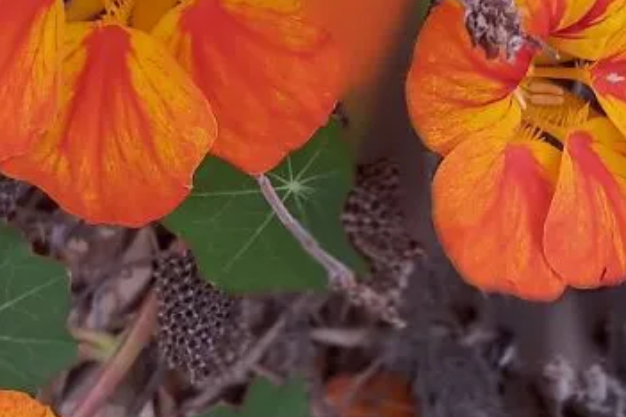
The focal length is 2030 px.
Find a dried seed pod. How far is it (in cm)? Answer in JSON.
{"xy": [380, 241], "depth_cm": 26.7}
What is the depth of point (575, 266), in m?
0.219
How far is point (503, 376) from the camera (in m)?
0.326
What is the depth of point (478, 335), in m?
0.314
